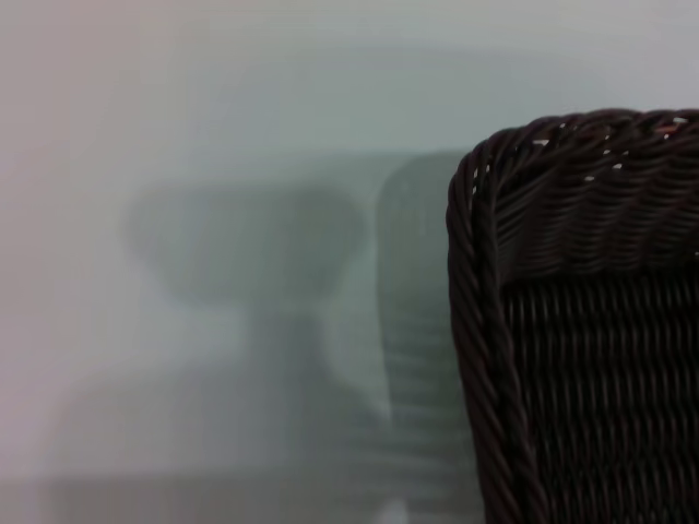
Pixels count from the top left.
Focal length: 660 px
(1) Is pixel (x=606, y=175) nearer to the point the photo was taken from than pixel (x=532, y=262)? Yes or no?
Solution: yes
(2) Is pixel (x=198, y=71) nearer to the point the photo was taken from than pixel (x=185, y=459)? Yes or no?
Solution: no
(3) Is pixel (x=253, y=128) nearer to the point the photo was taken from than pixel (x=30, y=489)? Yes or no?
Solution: no
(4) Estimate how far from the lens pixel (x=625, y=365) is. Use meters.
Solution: 0.302 metres
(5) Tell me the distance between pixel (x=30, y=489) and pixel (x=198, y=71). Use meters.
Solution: 0.202 metres
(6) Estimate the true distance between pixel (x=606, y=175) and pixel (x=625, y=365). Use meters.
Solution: 0.095 metres
